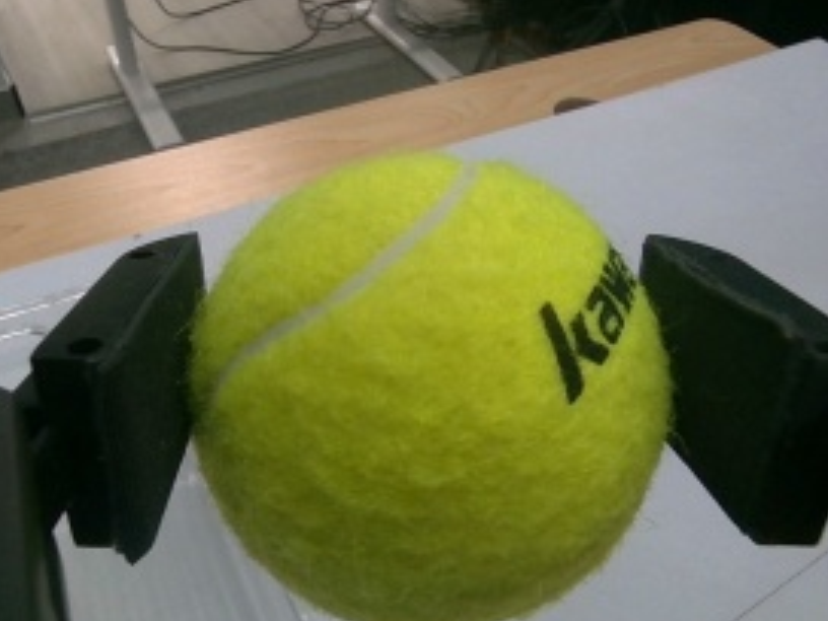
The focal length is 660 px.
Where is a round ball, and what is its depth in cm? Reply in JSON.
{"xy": [424, 391], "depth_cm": 7.7}
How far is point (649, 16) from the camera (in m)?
1.509
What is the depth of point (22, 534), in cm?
5.7
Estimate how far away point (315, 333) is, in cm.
8.1
